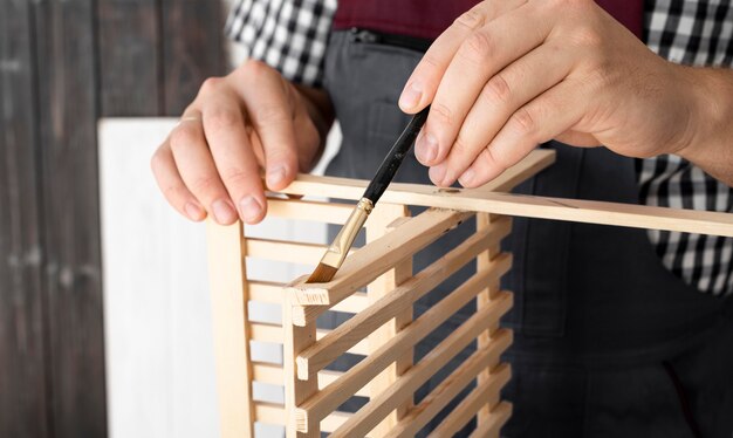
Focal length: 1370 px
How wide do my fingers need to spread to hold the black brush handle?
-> 0.9 centimeters
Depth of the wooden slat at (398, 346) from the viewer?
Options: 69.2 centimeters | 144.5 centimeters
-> 69.2 centimeters
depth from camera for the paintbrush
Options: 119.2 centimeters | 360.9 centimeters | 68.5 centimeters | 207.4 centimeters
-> 68.5 centimeters
